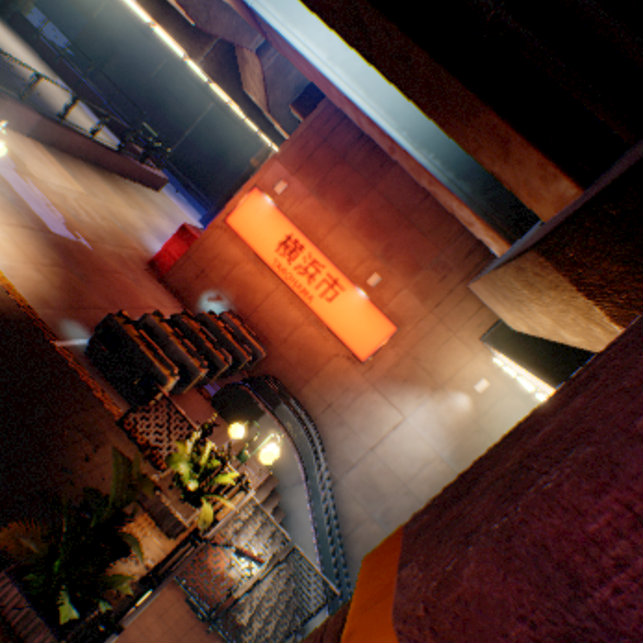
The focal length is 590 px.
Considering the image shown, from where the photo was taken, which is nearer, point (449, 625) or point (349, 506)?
point (449, 625)

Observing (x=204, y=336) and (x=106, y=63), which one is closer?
(x=204, y=336)

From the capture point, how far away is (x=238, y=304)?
2014cm

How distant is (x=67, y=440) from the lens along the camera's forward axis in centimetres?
989

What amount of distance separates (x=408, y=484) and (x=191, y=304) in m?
9.40

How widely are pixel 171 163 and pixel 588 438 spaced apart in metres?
47.5

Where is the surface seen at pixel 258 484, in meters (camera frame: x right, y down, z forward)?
(-1.57, 3.94, 14.28)

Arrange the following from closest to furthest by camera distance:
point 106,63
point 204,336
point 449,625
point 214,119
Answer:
point 449,625 < point 204,336 < point 214,119 < point 106,63

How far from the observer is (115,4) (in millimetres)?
47021

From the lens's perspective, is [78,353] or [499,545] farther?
[78,353]

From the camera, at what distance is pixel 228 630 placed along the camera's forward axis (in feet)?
38.1

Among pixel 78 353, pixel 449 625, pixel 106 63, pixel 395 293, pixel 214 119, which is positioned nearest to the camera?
pixel 449 625

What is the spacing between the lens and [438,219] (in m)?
18.9

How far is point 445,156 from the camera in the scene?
11.4m

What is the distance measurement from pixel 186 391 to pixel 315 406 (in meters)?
6.35

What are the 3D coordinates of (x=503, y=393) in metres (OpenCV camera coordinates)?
(5.50, 2.21, 18.73)

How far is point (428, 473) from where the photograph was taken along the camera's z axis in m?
19.2

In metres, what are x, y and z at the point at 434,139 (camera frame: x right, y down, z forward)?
(2.10, -3.45, 11.42)

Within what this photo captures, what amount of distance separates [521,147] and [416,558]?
4777 mm

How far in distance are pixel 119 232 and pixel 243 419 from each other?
968cm

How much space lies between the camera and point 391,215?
19170 mm

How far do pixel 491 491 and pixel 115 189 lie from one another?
2573cm

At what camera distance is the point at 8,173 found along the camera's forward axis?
17.1m
